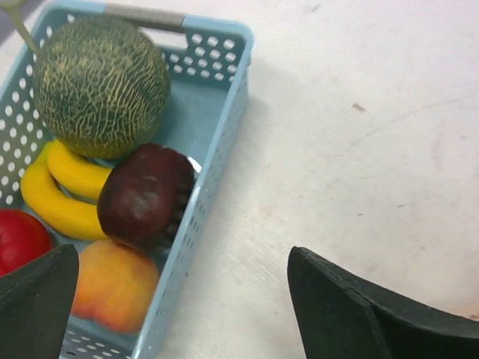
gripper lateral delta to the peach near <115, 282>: Left by 5.2 centimetres.
